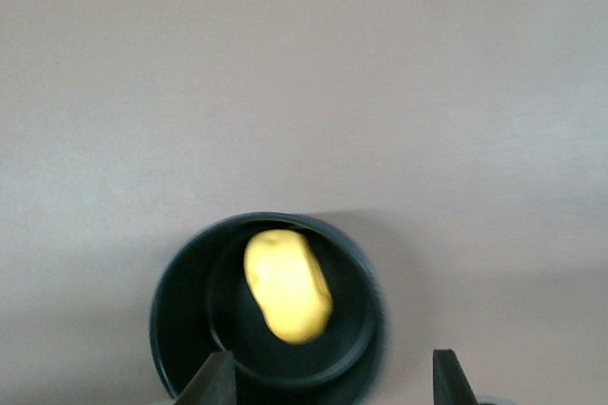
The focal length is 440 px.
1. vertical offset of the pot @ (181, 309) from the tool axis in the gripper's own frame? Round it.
Move 4 centimetres down.
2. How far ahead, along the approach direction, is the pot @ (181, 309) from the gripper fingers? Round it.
Looks like 17 centimetres.
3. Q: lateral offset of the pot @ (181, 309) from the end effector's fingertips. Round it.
It comes to 13 centimetres left.
